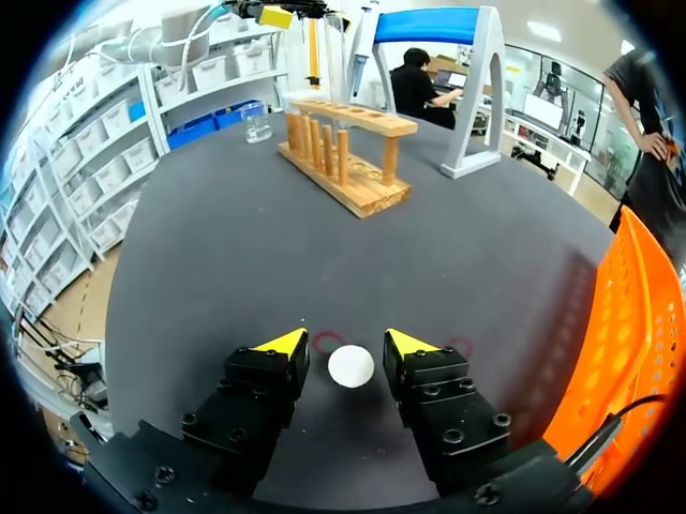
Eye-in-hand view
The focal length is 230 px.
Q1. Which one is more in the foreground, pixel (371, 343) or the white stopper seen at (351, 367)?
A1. the white stopper seen at (351, 367)

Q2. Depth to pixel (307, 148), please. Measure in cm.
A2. 27.4 cm

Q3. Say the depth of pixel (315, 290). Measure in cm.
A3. 16.1 cm

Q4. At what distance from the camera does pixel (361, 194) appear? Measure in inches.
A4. 8.7 in

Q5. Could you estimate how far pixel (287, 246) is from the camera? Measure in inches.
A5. 7.6 in

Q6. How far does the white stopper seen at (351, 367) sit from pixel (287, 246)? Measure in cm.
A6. 12.5 cm

